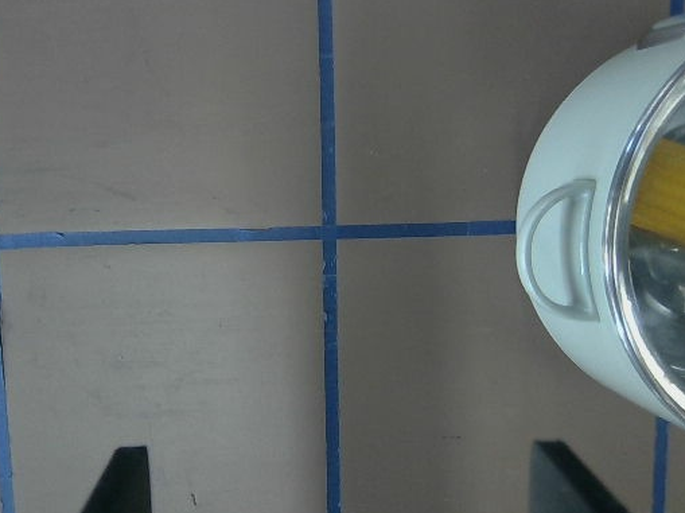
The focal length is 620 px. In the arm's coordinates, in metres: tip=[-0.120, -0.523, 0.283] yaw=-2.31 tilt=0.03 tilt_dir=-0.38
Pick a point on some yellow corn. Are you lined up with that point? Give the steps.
Yellow corn: pixel (676, 190)
Spot straight below the gripper: (307, 283)
Gap right in the picture: about 0.202 m
Gap up in the picture: about 0.065 m
Picture right, in the arm's axes = (cos(yaw), sin(yaw)) = (cos(-2.31), sin(-2.31)) = (-0.674, -0.739)
Picture up, in the arm's axes = (-sin(yaw), cos(yaw)) = (0.739, -0.674)
Move = gap right * picture right + gap up * picture up = 0.202 * (-0.674, -0.739) + 0.065 * (0.739, -0.674) = (-0.088, -0.193) m
Target = tip + move = (-0.120, -0.523) + (-0.088, -0.193) = (-0.208, -0.716) m
Distance to move = sqrt((-0.088)^2 + (-0.193)^2) = 0.212 m
Lined up (within 0.02 m)? 0.212 >= 0.02, so no
